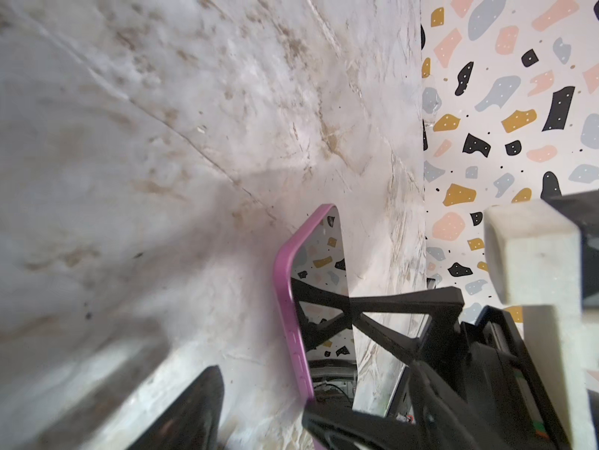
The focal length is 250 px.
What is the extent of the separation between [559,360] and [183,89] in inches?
6.72

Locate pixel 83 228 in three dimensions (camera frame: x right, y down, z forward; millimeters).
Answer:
(-67, 1, 84)

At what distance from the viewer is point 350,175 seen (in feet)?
0.702

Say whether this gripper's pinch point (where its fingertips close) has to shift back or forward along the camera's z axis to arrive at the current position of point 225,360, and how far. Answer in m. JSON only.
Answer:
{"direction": "forward", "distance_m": 0.033}

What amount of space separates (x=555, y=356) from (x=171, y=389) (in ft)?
0.494

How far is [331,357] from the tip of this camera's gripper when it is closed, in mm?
54

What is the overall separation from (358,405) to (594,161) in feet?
1.490

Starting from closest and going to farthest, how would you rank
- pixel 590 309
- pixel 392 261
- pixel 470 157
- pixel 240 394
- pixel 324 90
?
pixel 590 309 → pixel 240 394 → pixel 324 90 → pixel 392 261 → pixel 470 157

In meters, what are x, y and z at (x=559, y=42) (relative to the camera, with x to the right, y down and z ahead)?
(0.345, -0.225, 0.319)

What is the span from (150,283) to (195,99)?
7.1cm

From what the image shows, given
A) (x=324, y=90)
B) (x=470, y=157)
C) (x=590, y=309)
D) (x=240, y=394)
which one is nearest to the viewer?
(x=590, y=309)

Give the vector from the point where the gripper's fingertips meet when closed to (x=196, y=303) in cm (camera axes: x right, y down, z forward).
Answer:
(-5.1, -2.3, 2.2)

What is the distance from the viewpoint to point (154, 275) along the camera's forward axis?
100mm

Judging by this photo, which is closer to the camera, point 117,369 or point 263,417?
point 117,369

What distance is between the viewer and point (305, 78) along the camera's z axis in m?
0.163

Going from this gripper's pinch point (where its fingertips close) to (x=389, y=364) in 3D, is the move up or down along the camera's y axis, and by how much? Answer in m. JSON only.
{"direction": "down", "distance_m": 0.119}

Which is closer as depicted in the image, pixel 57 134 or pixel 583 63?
pixel 57 134

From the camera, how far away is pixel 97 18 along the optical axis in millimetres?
86

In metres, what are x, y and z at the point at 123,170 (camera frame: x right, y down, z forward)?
(-0.059, -0.017, 0.092)

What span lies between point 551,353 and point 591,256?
0.043 metres

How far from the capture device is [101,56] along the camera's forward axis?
87 millimetres

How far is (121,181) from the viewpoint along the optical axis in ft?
0.300

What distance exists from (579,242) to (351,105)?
17.5 cm

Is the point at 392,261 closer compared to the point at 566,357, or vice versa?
the point at 566,357

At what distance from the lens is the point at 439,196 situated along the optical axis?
46.8cm

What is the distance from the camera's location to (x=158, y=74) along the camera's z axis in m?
0.099

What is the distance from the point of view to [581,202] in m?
0.078
